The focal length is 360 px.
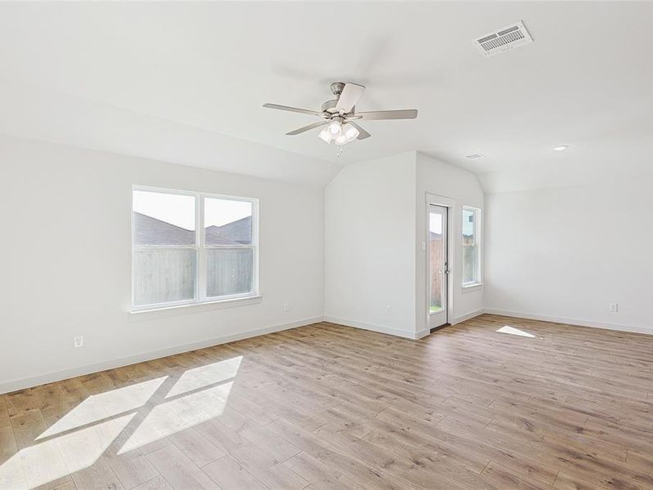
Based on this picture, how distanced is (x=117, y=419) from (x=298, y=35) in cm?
320

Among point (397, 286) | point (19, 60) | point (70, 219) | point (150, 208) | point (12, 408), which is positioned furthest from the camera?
point (397, 286)

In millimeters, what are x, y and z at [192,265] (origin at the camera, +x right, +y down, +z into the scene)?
(-1845, 274, 4905)

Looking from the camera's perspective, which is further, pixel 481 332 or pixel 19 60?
pixel 481 332

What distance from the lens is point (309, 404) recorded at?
126 inches

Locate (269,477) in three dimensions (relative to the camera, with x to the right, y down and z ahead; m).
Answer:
(-0.35, 1.42, 2.20)

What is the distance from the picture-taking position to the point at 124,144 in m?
4.00

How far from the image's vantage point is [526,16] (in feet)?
7.17

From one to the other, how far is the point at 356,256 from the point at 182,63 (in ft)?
13.5

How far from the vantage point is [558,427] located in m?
2.85

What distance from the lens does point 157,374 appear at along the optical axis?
3878 mm

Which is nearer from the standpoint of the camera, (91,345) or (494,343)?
(91,345)

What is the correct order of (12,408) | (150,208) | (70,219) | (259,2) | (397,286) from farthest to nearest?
(397,286)
(150,208)
(70,219)
(12,408)
(259,2)

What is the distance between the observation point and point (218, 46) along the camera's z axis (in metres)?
2.45

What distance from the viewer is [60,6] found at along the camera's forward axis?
2.02 m

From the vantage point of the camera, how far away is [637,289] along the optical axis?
6.02 m

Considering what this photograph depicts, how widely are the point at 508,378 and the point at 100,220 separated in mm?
4771

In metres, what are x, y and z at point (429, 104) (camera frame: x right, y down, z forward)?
(0.99, -1.35, 3.52)

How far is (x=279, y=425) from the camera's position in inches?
111

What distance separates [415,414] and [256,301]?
10.3ft

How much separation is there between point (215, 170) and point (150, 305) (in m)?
2.01

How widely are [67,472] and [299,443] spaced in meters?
1.47

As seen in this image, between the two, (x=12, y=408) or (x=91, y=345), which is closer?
(x=12, y=408)
